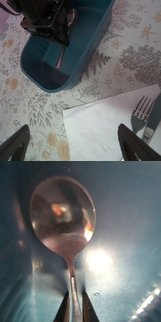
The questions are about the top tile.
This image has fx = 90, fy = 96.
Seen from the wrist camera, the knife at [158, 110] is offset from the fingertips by 5.7 in right.
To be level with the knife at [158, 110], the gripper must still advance 2.0 in.
